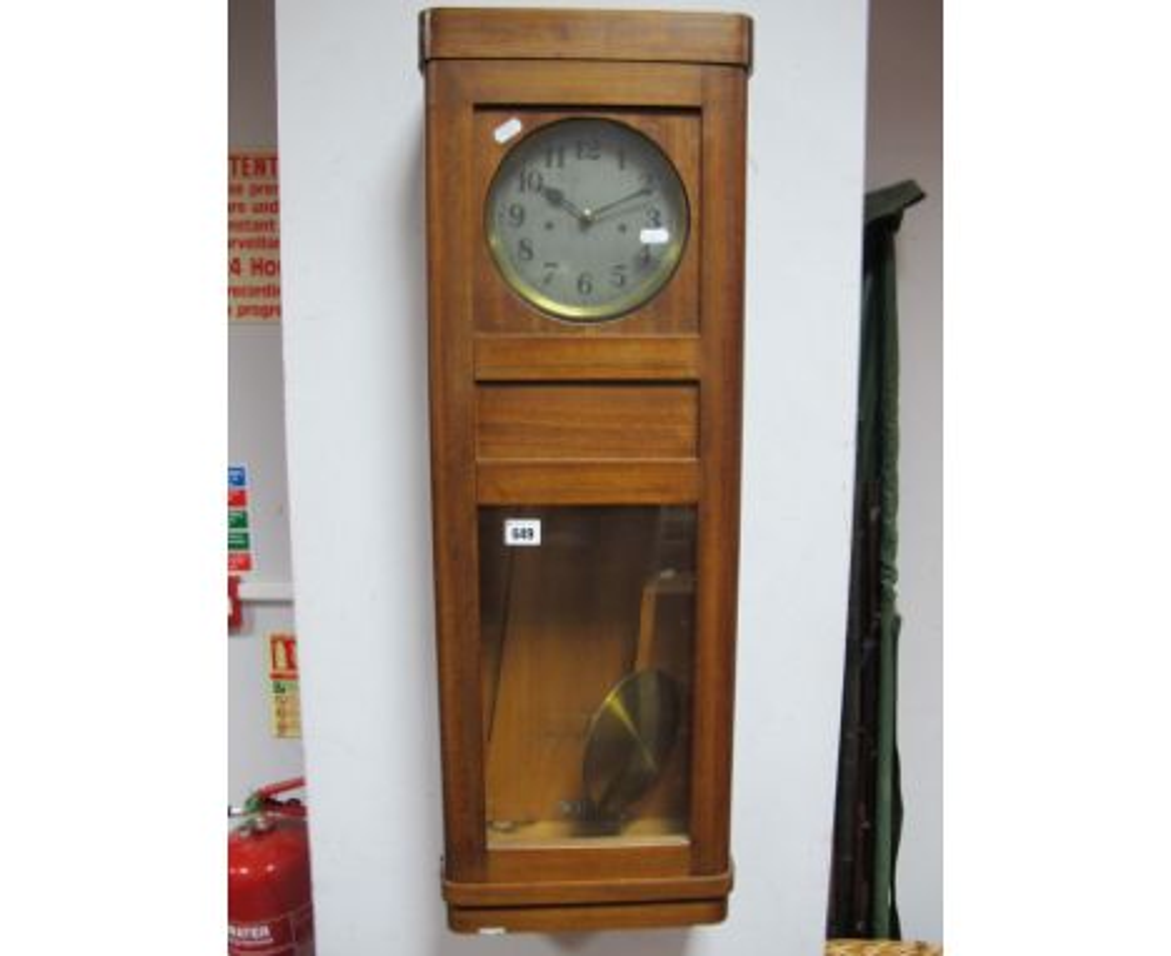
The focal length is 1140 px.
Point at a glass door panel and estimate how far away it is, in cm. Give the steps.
Position in the image: (586, 671)
Edge pixels: (586, 839), (591, 506)
Apparent size = √((591 − 586)² + (839 − 506)²) = 333 px
Physical size ≈ 32.9 cm
Depth = focal length × physical size ÷ apparent size = 1140 × 32.9 ÷ 333 = 112.6 cm
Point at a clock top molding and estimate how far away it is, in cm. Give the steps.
Position in the image: (586, 36)
Edge pixels: (419, 33), (751, 38)
Apparent size = √((751 − 419)² + (38 − 33)²) = 332 px
Physical size ≈ 29.3 cm
Depth = focal length × physical size ÷ apparent size = 1140 × 29.3 ÷ 332 = 100.6 cm
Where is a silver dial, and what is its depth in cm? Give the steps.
Position in the image: (586, 218)
Edge pixels: (521, 141), (651, 296)
Apparent size = √((651 − 521)² + (296 − 141)²) = 202 px
Physical size ≈ 18.7 cm
Depth = focal length × physical size ÷ apparent size = 1140 × 18.7 ÷ 202 = 105.5 cm
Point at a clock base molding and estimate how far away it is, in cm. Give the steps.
Position in the image: (586, 904)
Edge pixels: (449, 909), (726, 899)
Apparent size = √((726 − 449)² + (909 − 899)²) = 277 px
Physical size ≈ 26.6 cm
Depth = focal length × physical size ÷ apparent size = 1140 × 26.6 ÷ 277 = 109.5 cm
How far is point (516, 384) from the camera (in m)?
1.042
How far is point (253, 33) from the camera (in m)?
1.412
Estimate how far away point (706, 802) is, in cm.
108.6
